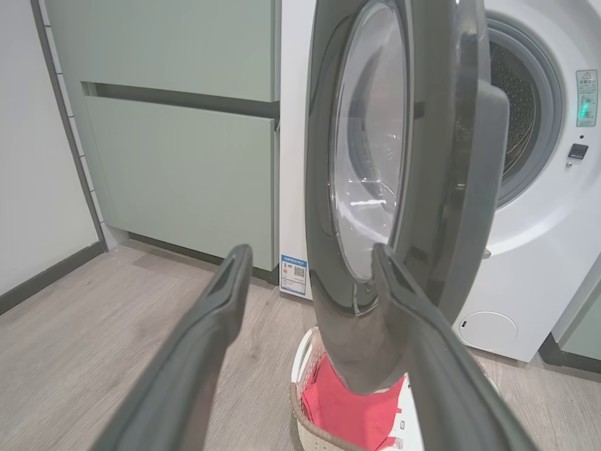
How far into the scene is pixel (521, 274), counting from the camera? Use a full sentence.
From the viewpoint of this photo, pixel (521, 274) is 54.9 cm away.
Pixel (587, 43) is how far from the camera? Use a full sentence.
Looking through the camera, pixel (587, 43) is about 36.7 cm away.
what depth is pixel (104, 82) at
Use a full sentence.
In camera coordinates, pixel (104, 82) has a depth of 70.8 cm.
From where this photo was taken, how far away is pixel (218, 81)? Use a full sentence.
In camera coordinates, pixel (218, 81) has a depth of 59.9 cm.
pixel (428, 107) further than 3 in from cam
yes
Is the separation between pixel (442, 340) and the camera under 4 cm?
no
